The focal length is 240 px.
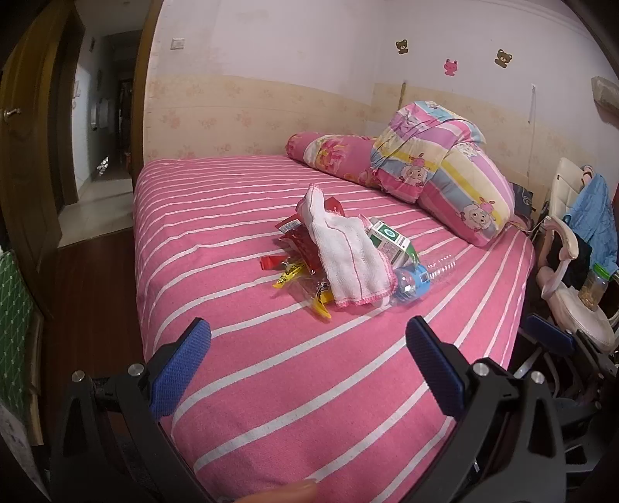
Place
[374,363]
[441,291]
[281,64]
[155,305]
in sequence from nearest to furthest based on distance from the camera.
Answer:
[374,363] → [155,305] → [441,291] → [281,64]

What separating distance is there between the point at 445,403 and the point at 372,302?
0.971 feet

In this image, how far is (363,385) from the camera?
0.755 feet

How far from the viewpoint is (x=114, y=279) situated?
105.6 centimetres

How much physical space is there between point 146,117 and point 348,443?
170.1cm

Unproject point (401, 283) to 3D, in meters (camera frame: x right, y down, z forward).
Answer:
(0.147, 0.049, 0.349)

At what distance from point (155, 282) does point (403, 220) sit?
698 mm

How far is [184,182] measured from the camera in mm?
741

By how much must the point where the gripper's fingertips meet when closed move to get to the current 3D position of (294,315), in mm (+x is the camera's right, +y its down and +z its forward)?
(-18, 50, 180)

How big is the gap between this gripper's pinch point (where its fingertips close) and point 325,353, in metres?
0.158

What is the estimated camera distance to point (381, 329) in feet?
1.020

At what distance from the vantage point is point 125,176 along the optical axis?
230.6 centimetres

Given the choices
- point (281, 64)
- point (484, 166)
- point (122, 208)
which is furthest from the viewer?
point (122, 208)

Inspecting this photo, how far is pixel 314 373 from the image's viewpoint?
0.777 ft

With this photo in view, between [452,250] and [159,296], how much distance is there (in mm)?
712

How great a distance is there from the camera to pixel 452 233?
727 mm

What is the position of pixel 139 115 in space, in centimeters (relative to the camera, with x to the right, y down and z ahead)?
(-103.4, -83.7, 100.4)

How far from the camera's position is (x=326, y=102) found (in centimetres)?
177.2

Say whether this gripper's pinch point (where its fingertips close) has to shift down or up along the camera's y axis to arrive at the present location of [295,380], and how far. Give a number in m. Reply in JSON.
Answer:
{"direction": "down", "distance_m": 0.101}

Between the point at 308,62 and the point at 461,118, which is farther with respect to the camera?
the point at 308,62

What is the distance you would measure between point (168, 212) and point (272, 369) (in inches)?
19.26

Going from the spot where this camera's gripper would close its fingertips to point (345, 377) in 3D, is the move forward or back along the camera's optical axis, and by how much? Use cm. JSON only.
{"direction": "forward", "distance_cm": 10.5}

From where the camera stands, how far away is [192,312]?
0.944 ft

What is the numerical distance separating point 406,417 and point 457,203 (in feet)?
2.306

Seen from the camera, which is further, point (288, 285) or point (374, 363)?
point (288, 285)

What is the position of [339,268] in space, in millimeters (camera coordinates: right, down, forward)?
(42, 22, 315)
